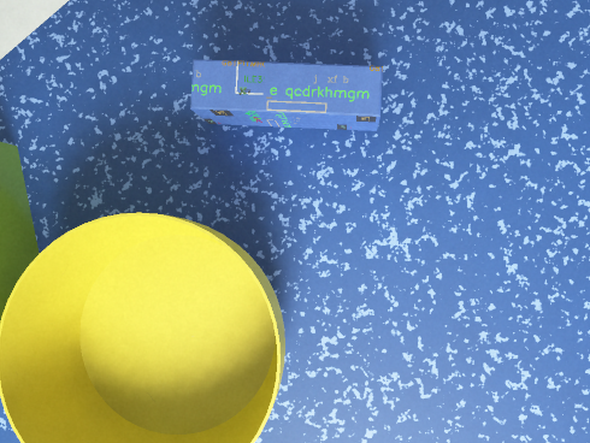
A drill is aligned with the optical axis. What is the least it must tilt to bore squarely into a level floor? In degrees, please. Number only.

5

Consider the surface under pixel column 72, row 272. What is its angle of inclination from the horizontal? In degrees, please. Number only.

79

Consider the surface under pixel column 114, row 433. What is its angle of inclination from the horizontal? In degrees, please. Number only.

74

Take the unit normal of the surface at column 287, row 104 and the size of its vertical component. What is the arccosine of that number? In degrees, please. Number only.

1

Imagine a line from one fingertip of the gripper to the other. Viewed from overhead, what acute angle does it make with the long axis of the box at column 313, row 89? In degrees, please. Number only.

2

